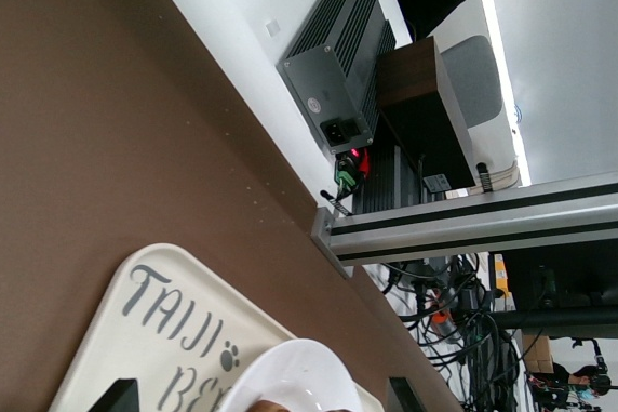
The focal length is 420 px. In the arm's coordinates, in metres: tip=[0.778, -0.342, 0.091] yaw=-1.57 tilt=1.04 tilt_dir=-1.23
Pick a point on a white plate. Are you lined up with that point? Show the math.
White plate: pixel (300, 374)
Spot straight below the gripper: (118, 372)
Offset right in the picture ≈ 0.143 m
Offset up in the picture ≈ -0.017 m
Picture right, in the arm's axes = (cos(yaw), sin(yaw)) = (cos(-1.57), sin(-1.57)) = (0.001, -1.000)
Picture up, in the arm's axes = (-sin(yaw), cos(yaw)) = (1.000, 0.001)
Move = offset right × picture right + offset up × picture up = 0.143 × (0.001, -1.000) + (-0.017) × (1.000, 0.001) = (-0.017, -0.143) m
Target = tip + move = (0.778, -0.342) + (-0.017, -0.143) = (0.761, -0.485) m
Length of the move = √((-0.017)² + (-0.143)²) = 0.144 m
Lined up (within 0.02 m)? 0.144 ≥ 0.02, so no
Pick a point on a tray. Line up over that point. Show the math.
Tray: pixel (171, 328)
Spot straight below the gripper: (118, 372)
Offset right in the picture ≈ 0.035 m
Offset up in the picture ≈ 0.021 m
Picture right, in the arm's axes = (cos(yaw), sin(yaw)) = (cos(-1.57), sin(-1.57)) = (0.001, -1.000)
Picture up, in the arm's axes = (-sin(yaw), cos(yaw)) = (1.000, 0.001)
Move = offset right × picture right + offset up × picture up = 0.035 × (0.001, -1.000) + 0.021 × (1.000, 0.001) = (0.021, -0.035) m
Target = tip + move = (0.778, -0.342) + (0.021, -0.035) = (0.799, -0.377) m
Length of the move = √(0.021² + (-0.035)²) = 0.041 m
Already lined up (within 0.02 m)? 0.041 ≥ 0.02, so no
